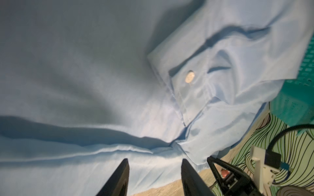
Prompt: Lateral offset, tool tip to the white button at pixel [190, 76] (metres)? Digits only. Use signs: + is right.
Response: 0.038

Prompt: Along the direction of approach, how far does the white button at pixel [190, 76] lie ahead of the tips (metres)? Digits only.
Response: 0.051

